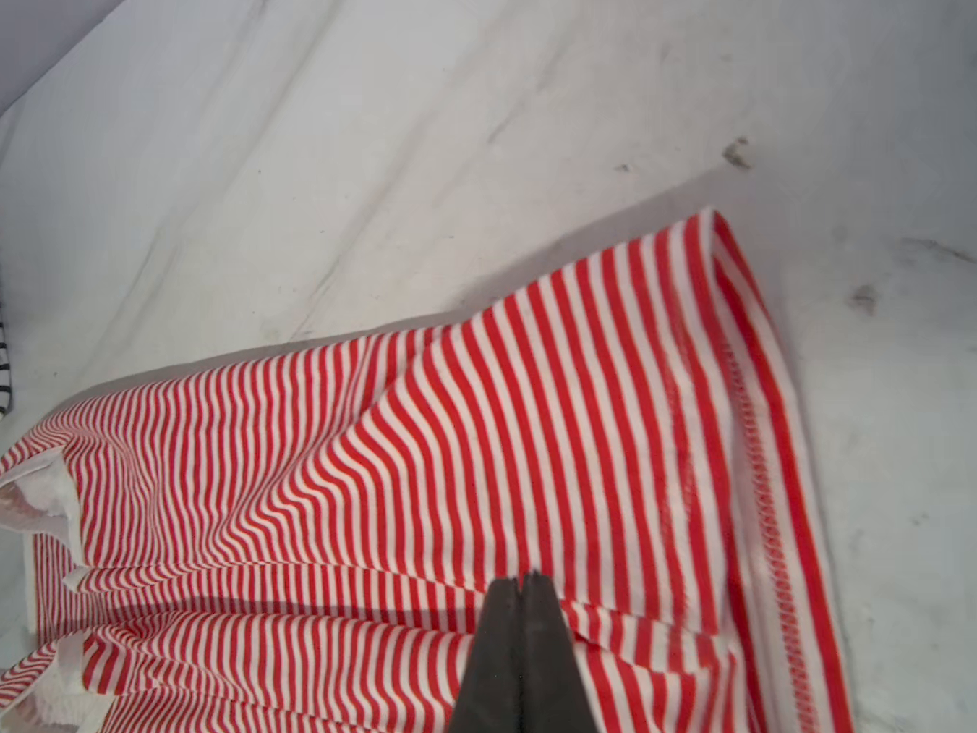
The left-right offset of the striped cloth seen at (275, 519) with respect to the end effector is 11.6 cm to the left.
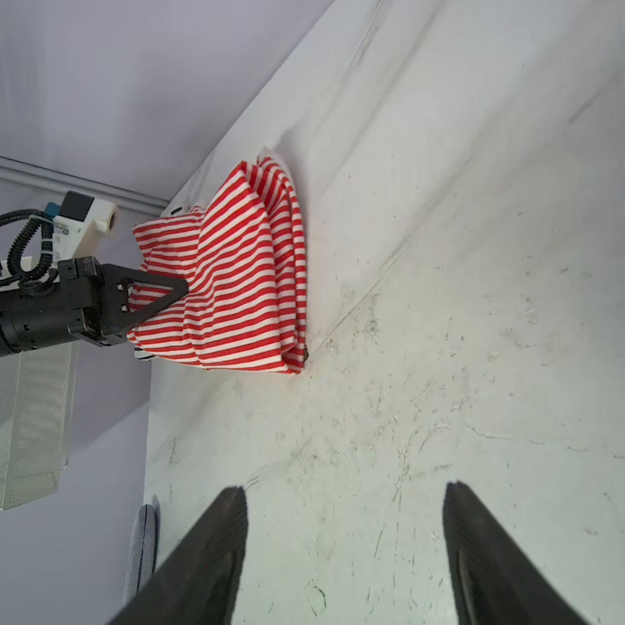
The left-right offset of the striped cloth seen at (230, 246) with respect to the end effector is 10.3 cm to the left.
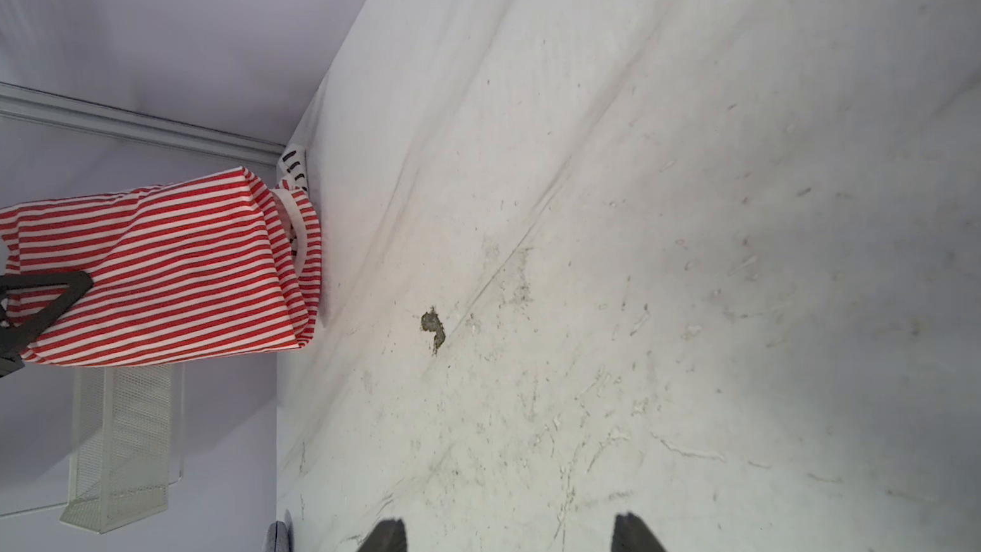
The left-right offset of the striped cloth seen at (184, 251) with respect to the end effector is 30.0 cm to the left.
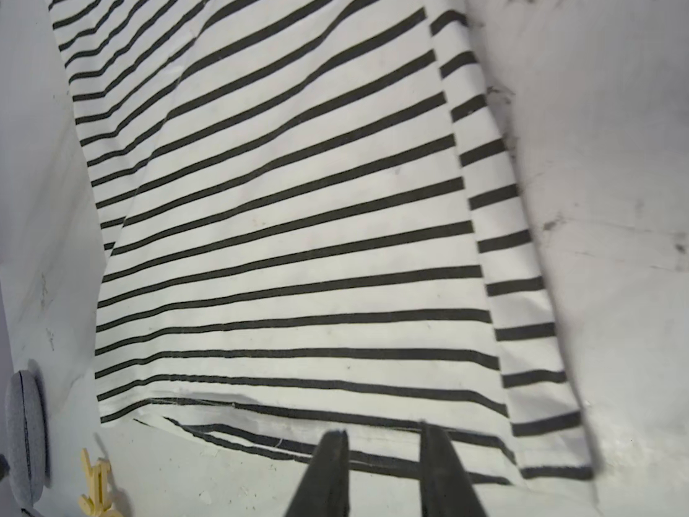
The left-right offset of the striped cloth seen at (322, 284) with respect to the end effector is 3.1 cm to the left.
